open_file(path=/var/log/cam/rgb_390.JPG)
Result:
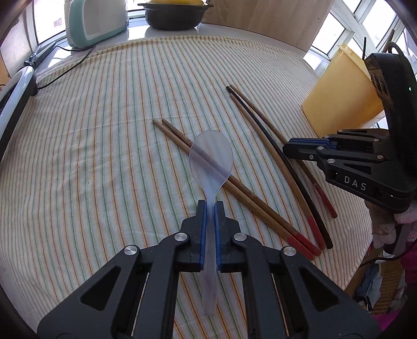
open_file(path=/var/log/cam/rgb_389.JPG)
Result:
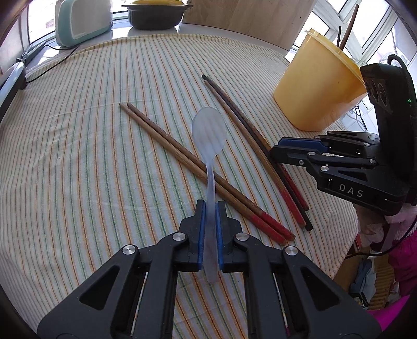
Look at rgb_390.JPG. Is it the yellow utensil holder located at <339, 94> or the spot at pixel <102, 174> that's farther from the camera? yellow utensil holder located at <339, 94>
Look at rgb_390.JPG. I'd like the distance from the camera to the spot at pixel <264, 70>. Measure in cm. 25.8
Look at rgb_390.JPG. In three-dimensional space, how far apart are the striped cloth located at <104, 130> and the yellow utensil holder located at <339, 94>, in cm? 28.9
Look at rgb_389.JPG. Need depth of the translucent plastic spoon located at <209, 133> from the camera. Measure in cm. 15.2
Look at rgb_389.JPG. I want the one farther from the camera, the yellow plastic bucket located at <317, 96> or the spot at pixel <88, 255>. yellow plastic bucket located at <317, 96>
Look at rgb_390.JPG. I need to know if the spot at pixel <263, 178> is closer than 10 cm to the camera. no
